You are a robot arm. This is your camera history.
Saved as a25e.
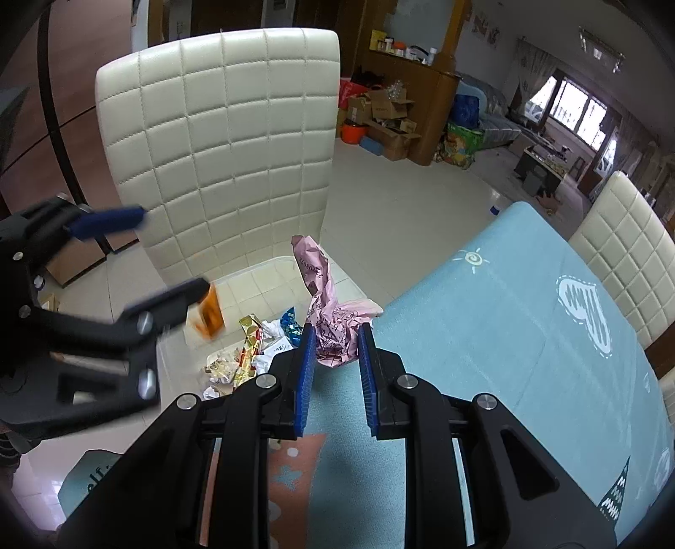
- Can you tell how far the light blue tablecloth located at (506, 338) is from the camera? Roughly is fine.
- 212 mm
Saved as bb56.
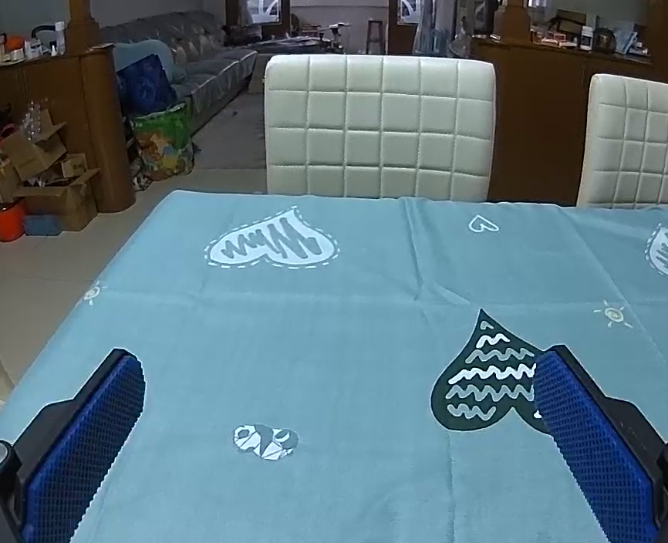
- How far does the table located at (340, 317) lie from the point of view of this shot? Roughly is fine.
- 490 mm
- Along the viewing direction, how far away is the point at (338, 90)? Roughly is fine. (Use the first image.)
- 370 mm
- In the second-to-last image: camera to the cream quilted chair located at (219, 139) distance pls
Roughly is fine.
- 331 mm
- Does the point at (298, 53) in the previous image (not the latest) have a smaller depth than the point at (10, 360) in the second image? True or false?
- true
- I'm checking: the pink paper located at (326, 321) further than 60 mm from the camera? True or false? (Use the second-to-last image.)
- true
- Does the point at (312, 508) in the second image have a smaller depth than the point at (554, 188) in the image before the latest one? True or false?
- true
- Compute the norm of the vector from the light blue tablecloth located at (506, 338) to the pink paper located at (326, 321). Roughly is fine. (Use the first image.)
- 199 mm
